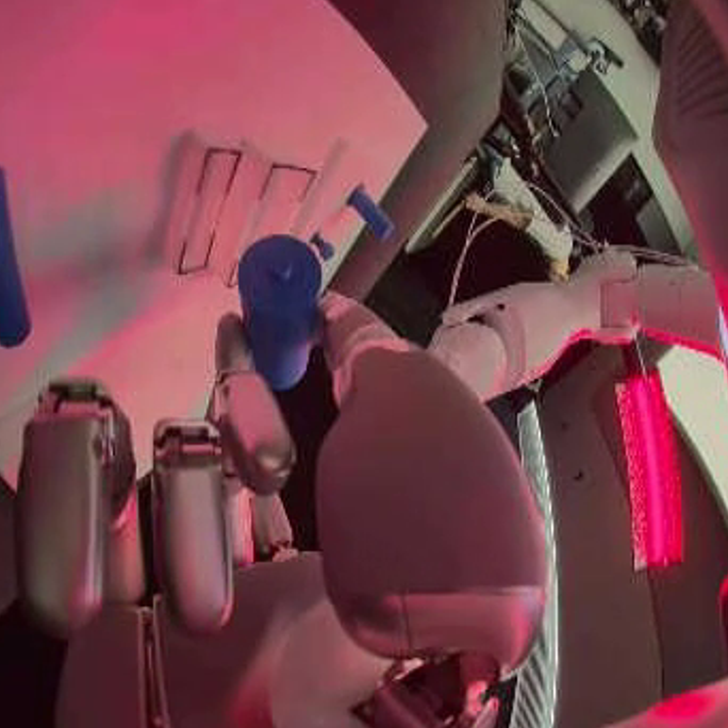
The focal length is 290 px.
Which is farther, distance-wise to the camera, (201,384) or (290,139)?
(201,384)

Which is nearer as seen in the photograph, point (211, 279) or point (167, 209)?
point (167, 209)

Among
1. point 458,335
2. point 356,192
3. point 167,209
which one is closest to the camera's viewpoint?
point 167,209

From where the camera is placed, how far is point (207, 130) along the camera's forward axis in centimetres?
9.4

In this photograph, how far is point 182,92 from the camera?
73mm

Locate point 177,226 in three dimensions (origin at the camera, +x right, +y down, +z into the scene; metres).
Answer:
(-0.083, -0.053, 0.108)

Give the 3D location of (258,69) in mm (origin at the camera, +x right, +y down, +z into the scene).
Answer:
(-38, -102, 93)

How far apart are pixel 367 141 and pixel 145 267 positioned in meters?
0.183

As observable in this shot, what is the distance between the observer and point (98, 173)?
6.3cm

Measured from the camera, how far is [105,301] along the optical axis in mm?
96

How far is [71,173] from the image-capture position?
0.053 metres

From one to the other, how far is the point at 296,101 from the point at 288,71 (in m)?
0.018

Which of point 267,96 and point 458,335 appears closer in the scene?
point 267,96

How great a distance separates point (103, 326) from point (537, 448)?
9.779 feet

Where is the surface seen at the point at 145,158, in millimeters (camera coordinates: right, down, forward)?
(-77, -65, 77)

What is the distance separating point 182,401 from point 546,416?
10.110 feet

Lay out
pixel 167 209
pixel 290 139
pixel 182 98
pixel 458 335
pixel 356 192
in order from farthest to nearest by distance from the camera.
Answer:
pixel 458 335
pixel 356 192
pixel 290 139
pixel 167 209
pixel 182 98

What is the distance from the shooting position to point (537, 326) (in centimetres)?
36.5

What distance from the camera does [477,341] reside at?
34.7cm

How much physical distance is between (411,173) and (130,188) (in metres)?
0.355

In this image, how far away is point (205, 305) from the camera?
0.579ft

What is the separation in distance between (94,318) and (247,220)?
8.7 cm

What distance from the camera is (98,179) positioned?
64 millimetres
